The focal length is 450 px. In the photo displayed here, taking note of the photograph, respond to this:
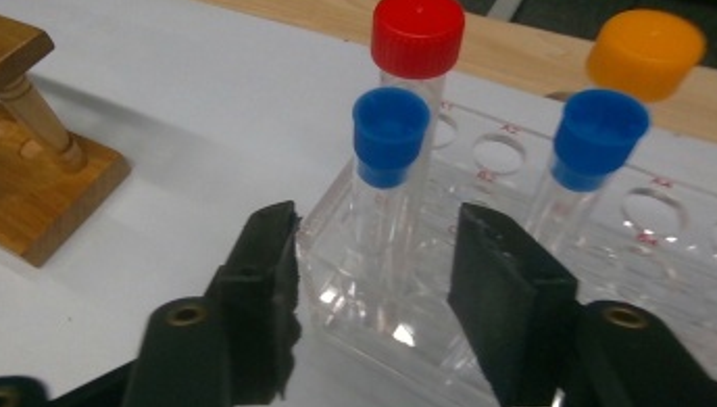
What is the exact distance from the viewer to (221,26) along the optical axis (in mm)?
318

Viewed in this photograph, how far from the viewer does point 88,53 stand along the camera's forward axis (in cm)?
30.1

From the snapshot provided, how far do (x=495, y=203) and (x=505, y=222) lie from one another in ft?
0.18

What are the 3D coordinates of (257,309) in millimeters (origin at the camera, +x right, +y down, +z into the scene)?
(-16, 17, 70)

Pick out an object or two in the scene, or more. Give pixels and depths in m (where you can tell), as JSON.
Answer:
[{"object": "orange-capped tube", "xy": [647, 53], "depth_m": 0.103}, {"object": "clear tube rack", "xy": [622, 278]}, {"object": "blue-capped tube", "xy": [386, 174], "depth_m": 0.104}, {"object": "red-capped tube", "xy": [415, 36], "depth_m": 0.098}]

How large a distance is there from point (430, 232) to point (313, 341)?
79mm

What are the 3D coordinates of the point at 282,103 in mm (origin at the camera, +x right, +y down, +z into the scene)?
(-46, -60, 272)

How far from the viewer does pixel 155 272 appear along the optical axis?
8.05 inches

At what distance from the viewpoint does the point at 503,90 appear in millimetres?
279

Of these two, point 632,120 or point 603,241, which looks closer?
point 632,120

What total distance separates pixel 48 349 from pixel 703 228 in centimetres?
24.2

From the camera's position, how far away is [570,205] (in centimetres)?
11.9

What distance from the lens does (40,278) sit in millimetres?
201

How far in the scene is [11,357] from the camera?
0.589ft

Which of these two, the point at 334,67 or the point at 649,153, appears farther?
the point at 334,67

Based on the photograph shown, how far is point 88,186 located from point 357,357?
15.4 centimetres

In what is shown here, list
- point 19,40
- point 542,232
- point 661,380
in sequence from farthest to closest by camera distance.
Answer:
point 19,40 > point 542,232 > point 661,380

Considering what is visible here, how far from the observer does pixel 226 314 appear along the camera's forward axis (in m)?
0.07
